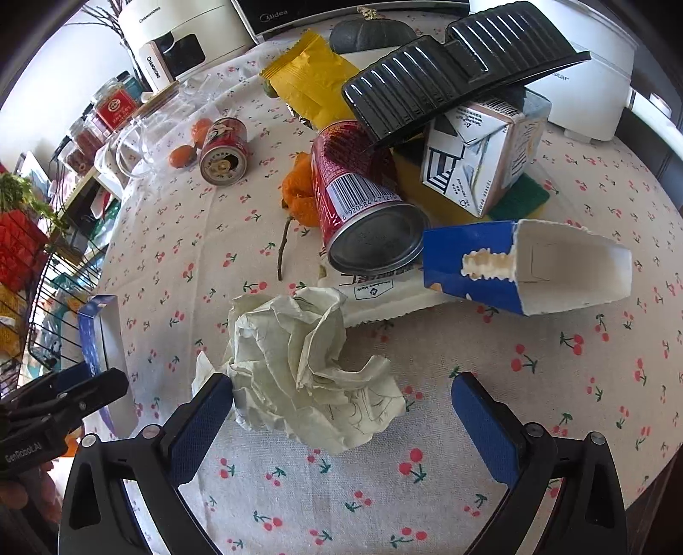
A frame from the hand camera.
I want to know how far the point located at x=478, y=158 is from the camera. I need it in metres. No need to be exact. 0.08 m.
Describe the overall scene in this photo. A robot gripper reaches over a table strewn with household rubbish, including cans, cartons, a wrapper and crumpled paper. White kitchen appliances stand at the back, and jars and a wire rack can be seen on the left.
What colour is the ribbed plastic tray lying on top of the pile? Black
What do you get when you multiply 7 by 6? Forty-two
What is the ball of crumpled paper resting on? The crumpled paper is resting on a table covered with a patterned cloth.
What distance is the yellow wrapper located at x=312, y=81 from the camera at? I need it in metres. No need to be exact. 0.13 m.
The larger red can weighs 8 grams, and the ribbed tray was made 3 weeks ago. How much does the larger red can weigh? The larger red can weighs 8 grams.
